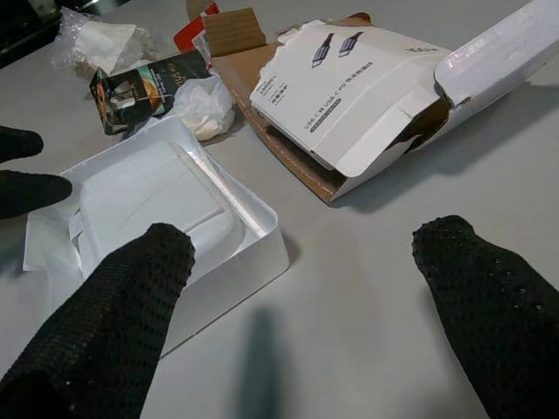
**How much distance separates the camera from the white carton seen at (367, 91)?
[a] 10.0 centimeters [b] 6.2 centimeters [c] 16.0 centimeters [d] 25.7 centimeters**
c

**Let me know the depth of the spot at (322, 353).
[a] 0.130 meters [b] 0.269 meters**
a

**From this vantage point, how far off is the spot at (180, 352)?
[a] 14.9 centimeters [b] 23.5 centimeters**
a

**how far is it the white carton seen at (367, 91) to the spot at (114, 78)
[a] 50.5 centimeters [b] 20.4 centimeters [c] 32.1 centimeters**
b

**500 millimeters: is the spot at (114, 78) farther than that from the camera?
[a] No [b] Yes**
a

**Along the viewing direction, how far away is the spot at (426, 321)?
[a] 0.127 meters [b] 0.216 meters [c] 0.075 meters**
a

